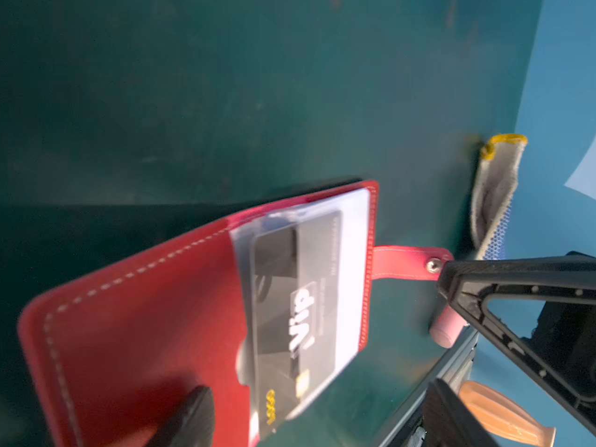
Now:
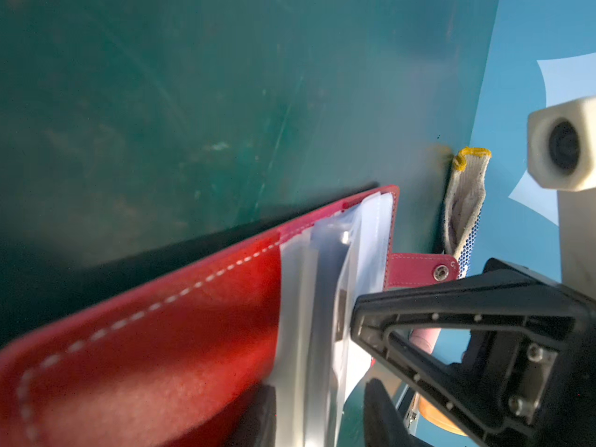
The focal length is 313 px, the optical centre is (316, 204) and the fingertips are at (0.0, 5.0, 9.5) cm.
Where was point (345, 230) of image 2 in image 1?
[302, 224]
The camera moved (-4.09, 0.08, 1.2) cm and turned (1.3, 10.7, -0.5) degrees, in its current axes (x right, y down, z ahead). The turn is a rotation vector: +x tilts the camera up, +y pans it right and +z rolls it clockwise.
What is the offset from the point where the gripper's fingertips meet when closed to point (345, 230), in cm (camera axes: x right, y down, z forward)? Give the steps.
Same point in image 1: (302, 224)
Lens distortion: small
Without the rotation = (302, 224) rotated by (-1.3, -10.7, 0.5) degrees = (242, 231)
Parallax in x = 242 - 345 = -103 px
Pixels from centre = 242 - 316 = -74 px
Depth = (focal length * move right - pixels from centre * move ahead) / parallax = (313 * (-4.09) - (-74) * 1.2) / (-103) = (-1280.17 - (-88.8)) / (-103) = -1191.37 / (-103) = 11.6 cm
Right of the camera = (x - centre x) * depth / focal length = (345 - 316) * 11.6 / 313 = 1.1 cm
Down from the camera = (y - centre y) * depth / focal length = (230 - 204) * 11.6 / 313 = 1.0 cm
Offset = (right, down, depth) - fingertips = (1.1, 1.0, 11.6) - (0.0, 5.0, 9.5) = (1.1, -4.0, 2.1) cm
Between the fingers? no
